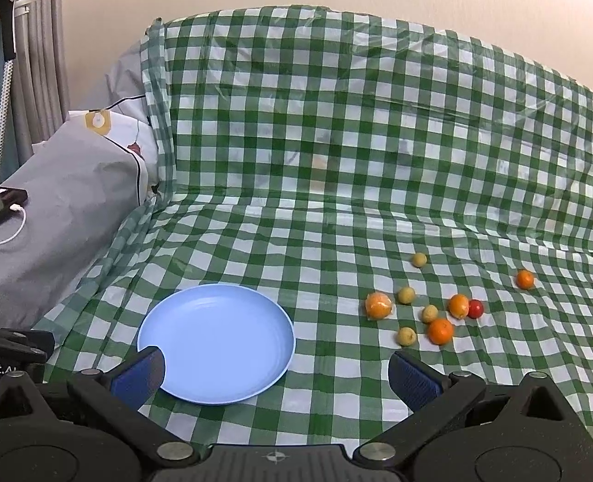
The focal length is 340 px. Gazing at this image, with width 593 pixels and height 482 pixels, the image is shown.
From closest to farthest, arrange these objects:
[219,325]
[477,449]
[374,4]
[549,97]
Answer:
[477,449] < [219,325] < [549,97] < [374,4]

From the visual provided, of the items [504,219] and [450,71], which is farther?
[504,219]

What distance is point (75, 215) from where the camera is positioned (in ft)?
1.501

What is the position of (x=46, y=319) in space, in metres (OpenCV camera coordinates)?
(-0.333, 0.098, 0.362)

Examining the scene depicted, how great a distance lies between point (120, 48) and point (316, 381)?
3.340 ft

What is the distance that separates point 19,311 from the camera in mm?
339

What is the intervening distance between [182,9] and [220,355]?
0.875m

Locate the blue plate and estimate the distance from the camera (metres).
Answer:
(215,344), 0.416 metres

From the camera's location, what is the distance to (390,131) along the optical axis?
688mm

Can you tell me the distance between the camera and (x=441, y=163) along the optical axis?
2.289ft

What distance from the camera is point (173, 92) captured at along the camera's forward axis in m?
0.674

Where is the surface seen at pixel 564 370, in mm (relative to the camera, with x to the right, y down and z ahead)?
(427, 189, 388)

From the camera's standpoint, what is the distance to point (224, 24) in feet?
2.097

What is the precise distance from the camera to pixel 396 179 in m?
0.726

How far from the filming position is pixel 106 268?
474mm

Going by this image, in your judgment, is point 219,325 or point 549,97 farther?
point 549,97

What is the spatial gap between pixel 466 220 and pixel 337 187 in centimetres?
31.2

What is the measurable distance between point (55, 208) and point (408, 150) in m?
0.675

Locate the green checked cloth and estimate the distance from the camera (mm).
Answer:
(326, 169), 733 mm
